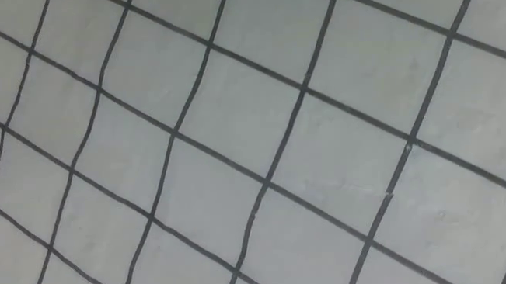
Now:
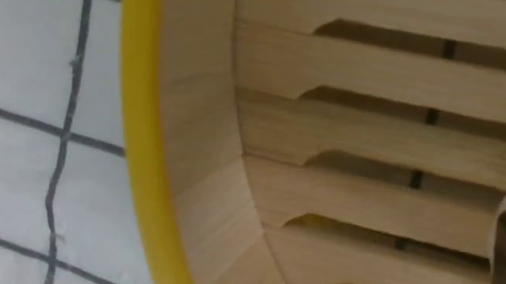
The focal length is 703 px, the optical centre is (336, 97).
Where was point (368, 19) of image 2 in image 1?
out of view
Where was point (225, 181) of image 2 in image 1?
out of view
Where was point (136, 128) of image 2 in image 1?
out of view
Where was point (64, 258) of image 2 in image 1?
out of view
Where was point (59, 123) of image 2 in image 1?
out of view
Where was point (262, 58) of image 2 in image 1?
out of view
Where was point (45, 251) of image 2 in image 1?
out of view
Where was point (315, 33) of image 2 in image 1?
out of view
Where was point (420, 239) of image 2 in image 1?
out of view
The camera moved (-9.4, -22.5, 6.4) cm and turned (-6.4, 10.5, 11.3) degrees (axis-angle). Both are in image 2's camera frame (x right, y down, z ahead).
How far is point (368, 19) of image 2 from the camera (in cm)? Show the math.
In image 1: out of view, so can't triangulate
Estimated depth ≈ 14.3 cm
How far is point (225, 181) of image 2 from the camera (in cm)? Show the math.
In image 1: out of view, so can't triangulate
Estimated depth ≈ 14.3 cm
